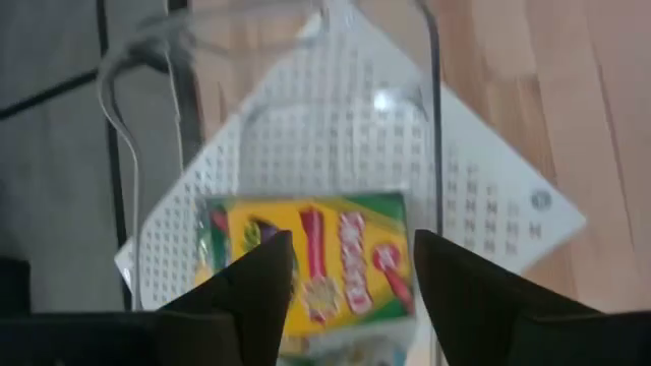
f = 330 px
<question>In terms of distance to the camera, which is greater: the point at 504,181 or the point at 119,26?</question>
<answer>the point at 119,26</answer>
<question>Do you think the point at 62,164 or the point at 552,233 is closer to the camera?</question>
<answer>the point at 552,233</answer>
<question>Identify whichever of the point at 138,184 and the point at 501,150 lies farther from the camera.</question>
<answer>the point at 138,184</answer>
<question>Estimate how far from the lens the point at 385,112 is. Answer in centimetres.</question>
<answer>21.7cm</answer>
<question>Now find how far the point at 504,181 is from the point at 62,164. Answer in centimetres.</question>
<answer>263.1cm</answer>
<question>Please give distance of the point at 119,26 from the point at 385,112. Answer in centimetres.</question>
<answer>228.6cm</answer>
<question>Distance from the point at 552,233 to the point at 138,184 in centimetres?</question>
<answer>200.6cm</answer>
